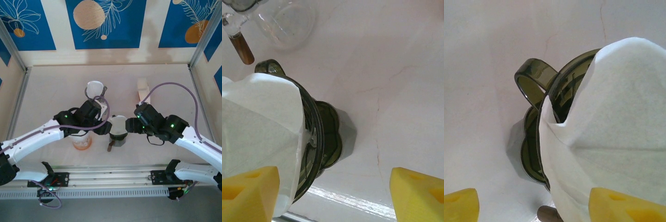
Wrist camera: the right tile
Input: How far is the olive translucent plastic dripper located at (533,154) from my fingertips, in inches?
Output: 3.0
